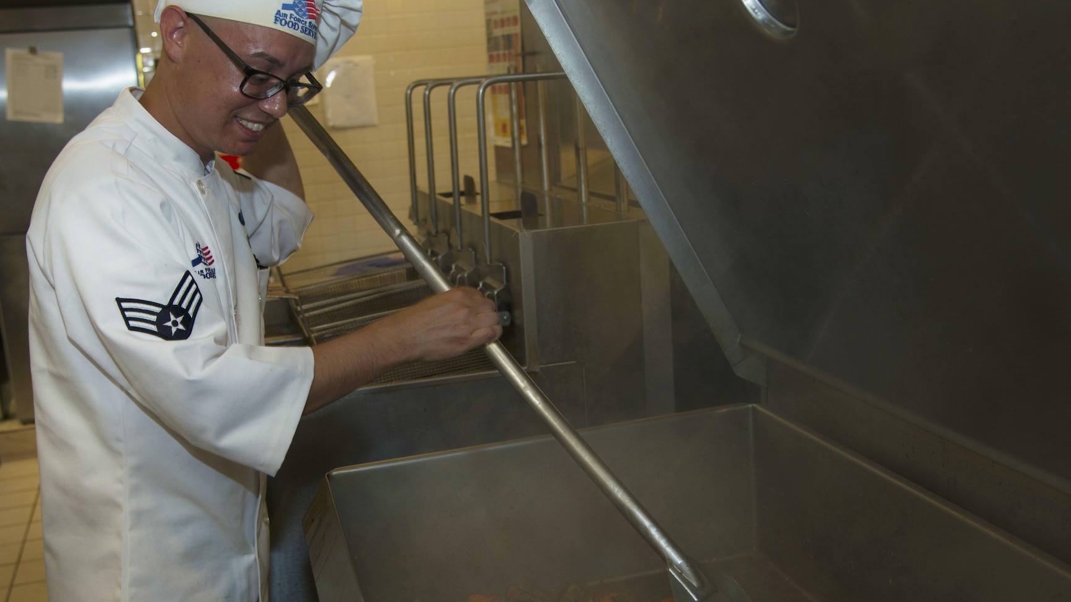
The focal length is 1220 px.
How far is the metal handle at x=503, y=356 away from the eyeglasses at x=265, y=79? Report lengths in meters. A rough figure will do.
0.45 meters
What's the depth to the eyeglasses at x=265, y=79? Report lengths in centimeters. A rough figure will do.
145 centimeters
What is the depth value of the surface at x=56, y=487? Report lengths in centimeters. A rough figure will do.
151 centimeters
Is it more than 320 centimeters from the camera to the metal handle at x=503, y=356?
no
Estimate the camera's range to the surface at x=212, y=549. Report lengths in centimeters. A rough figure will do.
153 centimeters
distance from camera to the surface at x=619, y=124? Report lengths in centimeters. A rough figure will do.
156 centimeters
